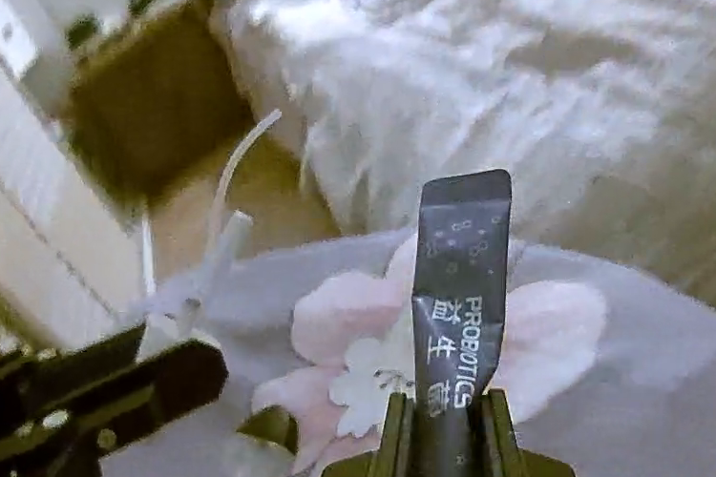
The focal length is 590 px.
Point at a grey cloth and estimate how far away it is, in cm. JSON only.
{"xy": [695, 432], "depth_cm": 18.2}
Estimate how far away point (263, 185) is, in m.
1.572
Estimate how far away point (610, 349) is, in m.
0.221
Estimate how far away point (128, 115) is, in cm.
173.4
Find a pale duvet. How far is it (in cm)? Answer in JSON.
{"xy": [705, 14], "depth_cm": 47.4}
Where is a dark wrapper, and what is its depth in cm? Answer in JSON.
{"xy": [467, 213], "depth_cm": 14.9}
